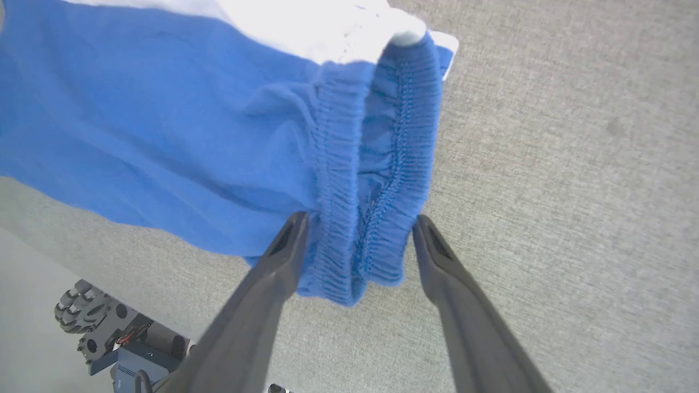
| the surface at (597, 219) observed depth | 4 inches. |
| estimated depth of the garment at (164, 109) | 5 inches. |
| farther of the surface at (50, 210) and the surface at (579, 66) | The surface at (50, 210). |
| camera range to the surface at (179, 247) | 6 inches. |
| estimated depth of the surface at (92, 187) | 6 inches. |
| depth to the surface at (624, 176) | 4 inches. |
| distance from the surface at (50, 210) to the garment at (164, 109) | 6 inches. |
